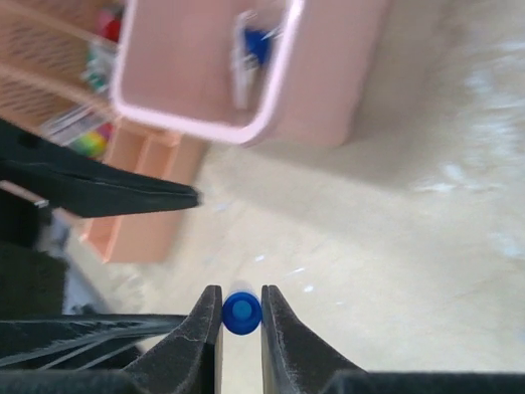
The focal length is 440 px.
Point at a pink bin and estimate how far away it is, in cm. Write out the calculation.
Position in the image: (172, 83)
Edges: (116, 72), (367, 72)
Span in the image = 367 - 116 = 251 px
Actual span ≈ 23.7 cm
Distance = focal length · actual span / span in the image = 440 · 23.7 / 251 = 41.5 cm
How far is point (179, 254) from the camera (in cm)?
58.1
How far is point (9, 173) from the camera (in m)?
0.186
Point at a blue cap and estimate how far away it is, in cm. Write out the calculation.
Position in the image: (240, 310)
Edges: (242, 291), (242, 335)
Span in the image = 335 - 291 = 44 px
Actual span ≈ 1.3 cm
Distance = focal length · actual span / span in the image = 440 · 1.3 / 44 = 13.0 cm
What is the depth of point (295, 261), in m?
0.457
